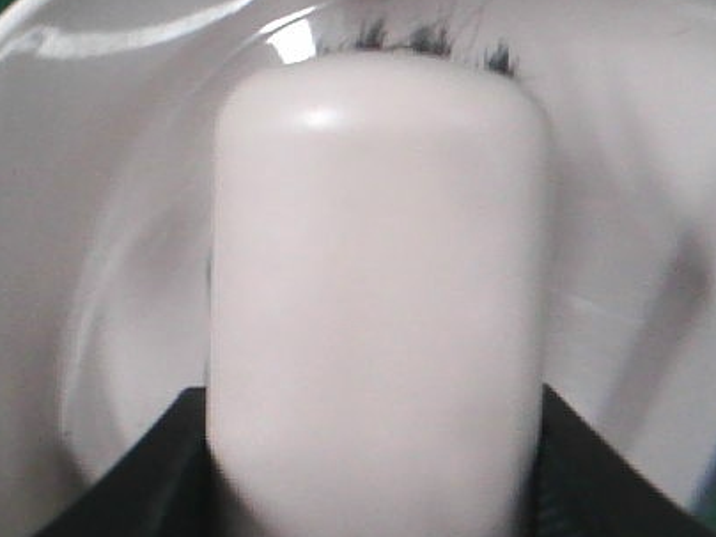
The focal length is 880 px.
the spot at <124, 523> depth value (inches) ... 4
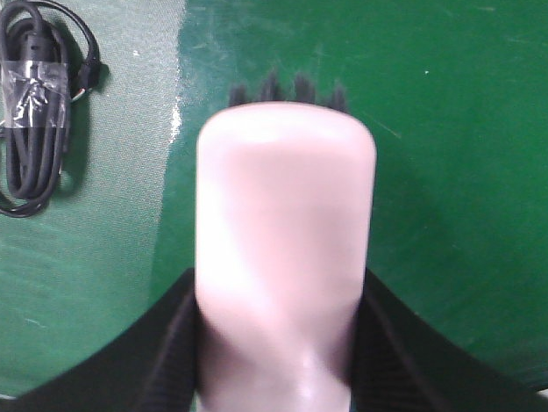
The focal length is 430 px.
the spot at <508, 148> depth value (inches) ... 10
